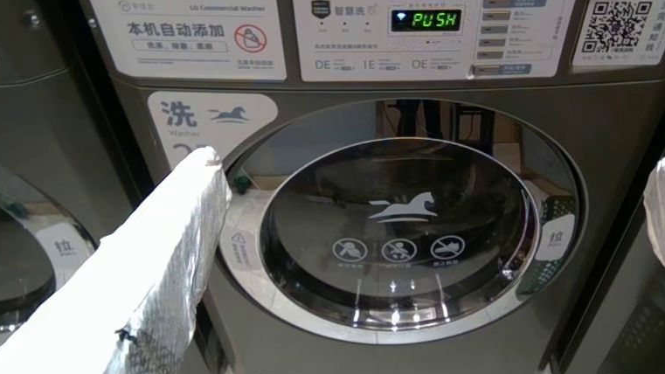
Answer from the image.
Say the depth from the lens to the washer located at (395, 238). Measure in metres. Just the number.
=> 0.843
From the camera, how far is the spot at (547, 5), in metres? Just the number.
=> 0.560
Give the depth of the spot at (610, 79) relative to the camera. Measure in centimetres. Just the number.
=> 62.9
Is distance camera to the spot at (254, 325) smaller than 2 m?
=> yes
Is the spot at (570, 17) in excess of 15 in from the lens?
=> yes
